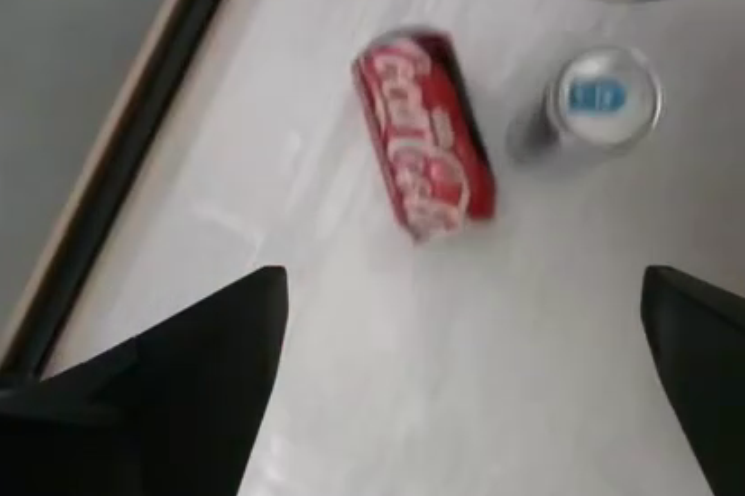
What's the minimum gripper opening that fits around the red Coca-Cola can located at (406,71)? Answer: 5.9 centimetres
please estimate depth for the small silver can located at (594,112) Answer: 25.9 centimetres
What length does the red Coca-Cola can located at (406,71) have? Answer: 12.0 centimetres
